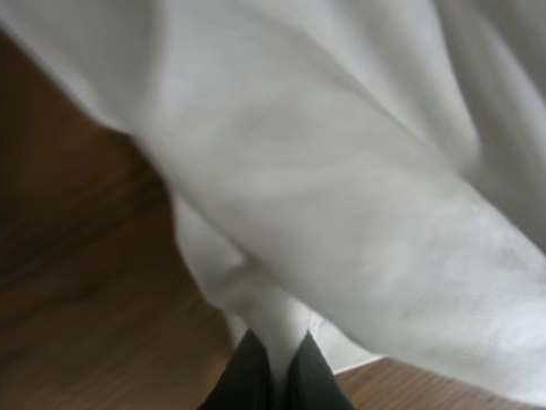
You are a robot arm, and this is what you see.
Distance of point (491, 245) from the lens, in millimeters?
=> 67 millimeters
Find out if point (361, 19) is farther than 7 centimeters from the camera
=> yes
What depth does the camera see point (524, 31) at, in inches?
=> 3.8 inches
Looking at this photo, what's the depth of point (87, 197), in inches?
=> 4.3 inches
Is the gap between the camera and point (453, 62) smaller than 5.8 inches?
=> yes
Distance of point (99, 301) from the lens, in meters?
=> 0.113 meters
